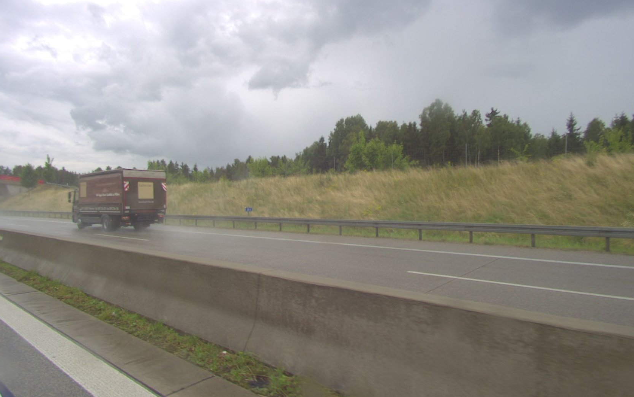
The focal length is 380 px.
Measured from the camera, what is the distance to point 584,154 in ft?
64.4

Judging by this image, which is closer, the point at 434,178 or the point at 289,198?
the point at 434,178

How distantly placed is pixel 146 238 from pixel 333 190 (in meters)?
13.5

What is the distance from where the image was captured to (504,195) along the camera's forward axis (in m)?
19.5

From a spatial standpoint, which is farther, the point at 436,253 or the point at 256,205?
the point at 256,205

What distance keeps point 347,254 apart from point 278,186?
2009cm

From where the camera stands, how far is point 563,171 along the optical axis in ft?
64.0

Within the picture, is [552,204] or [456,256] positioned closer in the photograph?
[456,256]

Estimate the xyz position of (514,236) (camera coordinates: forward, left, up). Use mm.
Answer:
(16243, -8183, -1529)

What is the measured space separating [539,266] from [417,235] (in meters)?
9.07

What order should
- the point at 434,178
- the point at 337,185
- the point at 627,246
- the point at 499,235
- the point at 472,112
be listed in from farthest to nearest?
the point at 472,112 → the point at 337,185 → the point at 434,178 → the point at 499,235 → the point at 627,246

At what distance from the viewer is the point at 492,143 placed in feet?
225

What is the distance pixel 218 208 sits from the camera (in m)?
31.5

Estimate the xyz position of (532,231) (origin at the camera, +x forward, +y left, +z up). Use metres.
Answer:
(13.38, -7.33, -1.08)

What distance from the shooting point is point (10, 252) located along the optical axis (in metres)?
9.21

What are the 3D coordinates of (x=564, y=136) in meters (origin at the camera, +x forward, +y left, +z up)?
(75.16, -47.20, 11.57)

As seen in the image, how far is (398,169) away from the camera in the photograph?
999 inches

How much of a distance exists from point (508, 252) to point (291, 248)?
6459 millimetres

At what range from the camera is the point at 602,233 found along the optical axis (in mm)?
12193

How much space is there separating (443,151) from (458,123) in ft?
25.6

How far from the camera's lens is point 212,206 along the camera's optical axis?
1271 inches

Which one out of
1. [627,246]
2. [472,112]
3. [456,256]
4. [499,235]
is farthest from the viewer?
[472,112]

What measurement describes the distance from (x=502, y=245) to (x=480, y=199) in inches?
278
